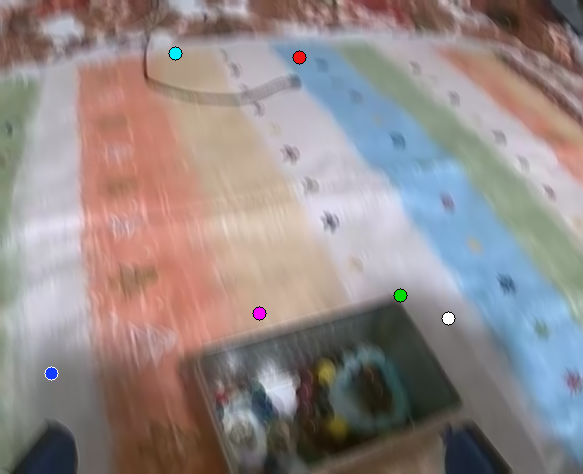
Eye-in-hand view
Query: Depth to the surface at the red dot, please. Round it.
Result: Depth: 0.72 m.
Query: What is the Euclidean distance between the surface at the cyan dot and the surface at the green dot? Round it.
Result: About 0.55 m, straight-line.
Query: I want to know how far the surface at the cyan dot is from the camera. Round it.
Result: It's about 0.69 m away.
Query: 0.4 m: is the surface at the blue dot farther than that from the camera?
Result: no
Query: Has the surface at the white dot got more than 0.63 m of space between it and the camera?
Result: no
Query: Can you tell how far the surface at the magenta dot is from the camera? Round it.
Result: Somewhere near 0.35 m.
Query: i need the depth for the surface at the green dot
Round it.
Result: Somewhere near 0.38 m.
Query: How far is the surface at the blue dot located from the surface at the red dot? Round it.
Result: Just about 0.62 m.
